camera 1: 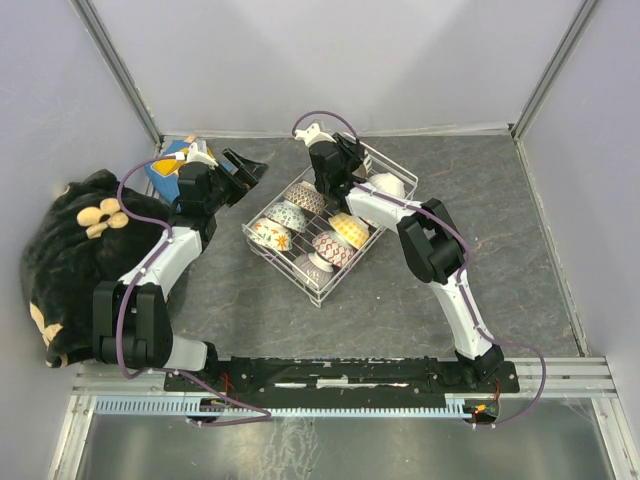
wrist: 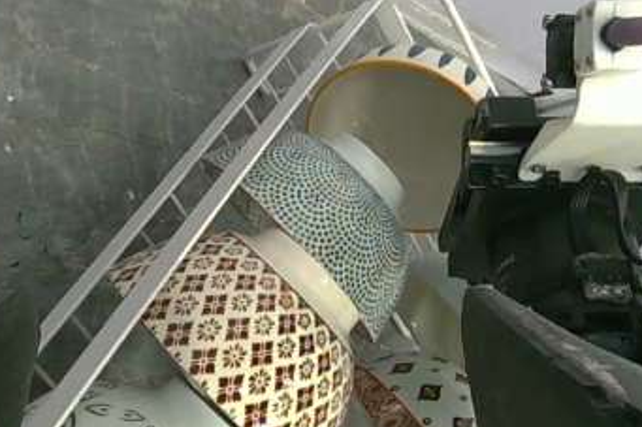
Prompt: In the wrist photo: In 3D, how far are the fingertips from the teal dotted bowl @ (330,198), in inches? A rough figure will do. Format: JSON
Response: {"value_in": 6}

